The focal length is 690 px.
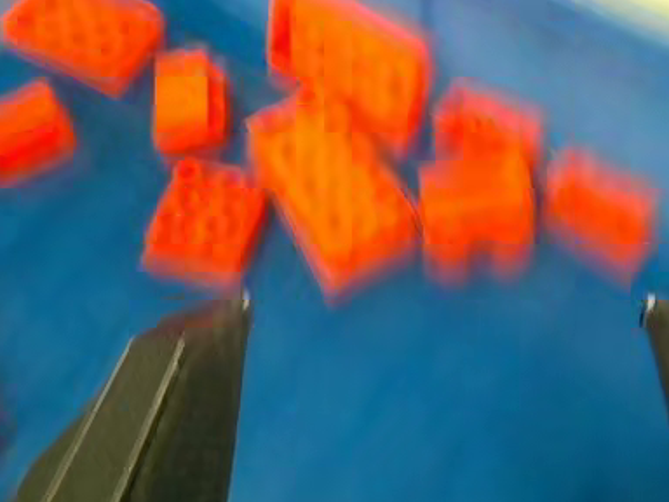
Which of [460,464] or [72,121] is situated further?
[72,121]

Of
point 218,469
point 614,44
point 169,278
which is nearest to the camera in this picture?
point 218,469

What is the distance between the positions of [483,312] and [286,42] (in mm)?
117

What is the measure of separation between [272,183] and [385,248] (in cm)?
4.3

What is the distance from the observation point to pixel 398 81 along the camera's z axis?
0.714 feet

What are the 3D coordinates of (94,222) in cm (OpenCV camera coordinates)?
(-8.0, -1.0, 23.1)

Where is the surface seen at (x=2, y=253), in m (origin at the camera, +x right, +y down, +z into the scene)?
(-0.111, 0.001, 0.231)

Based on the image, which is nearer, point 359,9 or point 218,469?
point 218,469

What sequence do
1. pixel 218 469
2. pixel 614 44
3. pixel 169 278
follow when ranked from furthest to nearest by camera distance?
pixel 169 278, pixel 614 44, pixel 218 469

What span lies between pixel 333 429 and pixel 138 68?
0.523 feet

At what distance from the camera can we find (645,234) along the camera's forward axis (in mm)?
190

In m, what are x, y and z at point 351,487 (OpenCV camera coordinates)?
(0.004, 0.060, 0.172)

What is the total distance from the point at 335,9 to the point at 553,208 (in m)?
0.095

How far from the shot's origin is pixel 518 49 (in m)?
0.187

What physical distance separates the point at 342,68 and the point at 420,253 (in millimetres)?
69

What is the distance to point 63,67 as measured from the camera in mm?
268

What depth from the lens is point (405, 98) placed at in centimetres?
21.7

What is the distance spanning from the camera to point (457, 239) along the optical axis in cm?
19.7

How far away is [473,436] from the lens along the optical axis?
175mm

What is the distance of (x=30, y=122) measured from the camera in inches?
9.54

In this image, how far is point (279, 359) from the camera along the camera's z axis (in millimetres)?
194

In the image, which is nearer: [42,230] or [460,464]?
[460,464]

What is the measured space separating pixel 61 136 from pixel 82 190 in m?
0.024
